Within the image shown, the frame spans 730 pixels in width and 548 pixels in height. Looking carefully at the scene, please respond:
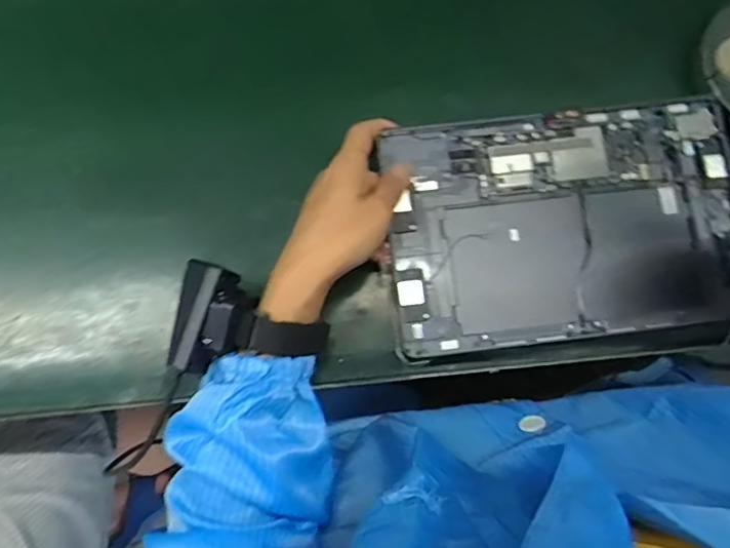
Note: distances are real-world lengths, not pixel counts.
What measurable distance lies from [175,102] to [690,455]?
0.571 m

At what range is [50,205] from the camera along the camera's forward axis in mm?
685

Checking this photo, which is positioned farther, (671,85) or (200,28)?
(200,28)

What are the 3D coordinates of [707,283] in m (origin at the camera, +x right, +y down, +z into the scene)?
(0.249, 0.007, 0.433)

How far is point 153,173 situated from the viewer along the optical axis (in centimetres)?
68.2

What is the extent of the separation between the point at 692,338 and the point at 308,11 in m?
0.416

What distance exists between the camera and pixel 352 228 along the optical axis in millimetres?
382

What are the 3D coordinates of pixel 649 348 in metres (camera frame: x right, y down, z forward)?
(0.205, 0.054, 0.430)

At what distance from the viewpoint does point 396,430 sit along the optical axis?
453 mm

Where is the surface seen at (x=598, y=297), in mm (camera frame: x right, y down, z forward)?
(165, 16, 423)

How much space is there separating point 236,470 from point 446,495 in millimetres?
127

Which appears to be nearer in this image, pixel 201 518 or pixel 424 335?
pixel 201 518

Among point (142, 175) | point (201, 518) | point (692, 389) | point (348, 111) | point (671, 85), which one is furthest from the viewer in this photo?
point (142, 175)

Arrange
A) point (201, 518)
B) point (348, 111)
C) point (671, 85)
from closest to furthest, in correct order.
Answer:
point (201, 518)
point (671, 85)
point (348, 111)

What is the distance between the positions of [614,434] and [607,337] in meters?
0.067

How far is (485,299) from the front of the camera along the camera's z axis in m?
0.424

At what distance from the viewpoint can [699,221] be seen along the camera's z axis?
0.429 metres

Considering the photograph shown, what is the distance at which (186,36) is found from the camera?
0.609 metres

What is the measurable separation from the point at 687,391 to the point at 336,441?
313 millimetres

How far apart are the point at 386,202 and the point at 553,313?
142mm

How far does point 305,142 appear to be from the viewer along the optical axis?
2.010ft

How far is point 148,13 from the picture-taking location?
1.991 ft

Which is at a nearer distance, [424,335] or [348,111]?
[424,335]
